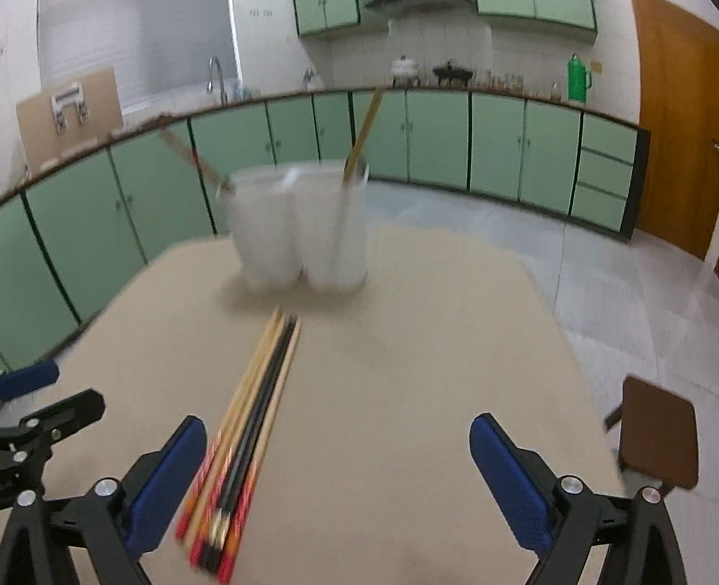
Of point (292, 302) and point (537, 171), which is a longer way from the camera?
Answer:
Point (537, 171)
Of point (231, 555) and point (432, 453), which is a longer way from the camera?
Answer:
Point (432, 453)
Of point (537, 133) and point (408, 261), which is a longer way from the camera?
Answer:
Point (537, 133)
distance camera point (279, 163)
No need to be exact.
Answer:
185 centimeters
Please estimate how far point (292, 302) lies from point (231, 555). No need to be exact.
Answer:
25 centimeters
